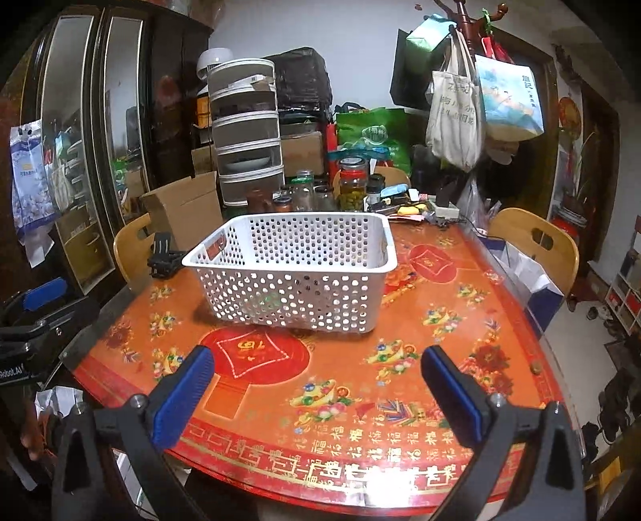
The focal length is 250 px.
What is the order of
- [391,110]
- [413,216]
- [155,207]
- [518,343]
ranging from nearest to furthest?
[518,343]
[155,207]
[413,216]
[391,110]

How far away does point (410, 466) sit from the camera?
18.4 cm

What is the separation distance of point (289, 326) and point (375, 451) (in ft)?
0.702

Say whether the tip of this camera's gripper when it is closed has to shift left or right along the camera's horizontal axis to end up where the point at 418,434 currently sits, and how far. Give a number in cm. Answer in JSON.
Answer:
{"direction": "right", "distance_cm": 11.2}

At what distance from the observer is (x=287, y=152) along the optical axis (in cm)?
108.6

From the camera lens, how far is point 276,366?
317 mm

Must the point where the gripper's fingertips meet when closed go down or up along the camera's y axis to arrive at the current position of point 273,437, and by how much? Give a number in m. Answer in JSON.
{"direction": "down", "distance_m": 0.144}

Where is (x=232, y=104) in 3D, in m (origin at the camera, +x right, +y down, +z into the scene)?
(-0.287, -0.583, 0.656)

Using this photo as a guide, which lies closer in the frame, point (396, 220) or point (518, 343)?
point (518, 343)

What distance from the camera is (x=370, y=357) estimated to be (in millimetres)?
319

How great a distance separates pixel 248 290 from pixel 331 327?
12.7 centimetres

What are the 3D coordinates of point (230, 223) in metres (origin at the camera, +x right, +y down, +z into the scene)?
(-0.169, -0.103, 0.455)

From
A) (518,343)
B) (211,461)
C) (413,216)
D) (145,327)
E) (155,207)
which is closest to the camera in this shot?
(211,461)

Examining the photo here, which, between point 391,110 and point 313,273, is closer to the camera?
point 313,273

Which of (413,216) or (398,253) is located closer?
(398,253)

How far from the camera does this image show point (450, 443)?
0.196m

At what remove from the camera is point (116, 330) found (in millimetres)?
376

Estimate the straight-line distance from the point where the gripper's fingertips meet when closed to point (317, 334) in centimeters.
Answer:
24.0

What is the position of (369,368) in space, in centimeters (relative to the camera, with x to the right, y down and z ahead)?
(6.9, 12.2, 30.4)

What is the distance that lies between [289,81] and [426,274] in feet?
3.665

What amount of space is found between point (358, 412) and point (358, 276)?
16.0 cm

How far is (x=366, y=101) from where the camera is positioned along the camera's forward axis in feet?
3.966

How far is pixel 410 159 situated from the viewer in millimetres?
1129

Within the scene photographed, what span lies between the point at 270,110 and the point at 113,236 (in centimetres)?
78.7

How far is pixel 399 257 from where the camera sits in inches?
21.38

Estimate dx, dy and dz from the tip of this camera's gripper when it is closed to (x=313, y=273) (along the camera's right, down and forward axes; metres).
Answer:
(-0.005, -0.039, 0.156)

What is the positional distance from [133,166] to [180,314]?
158.5cm
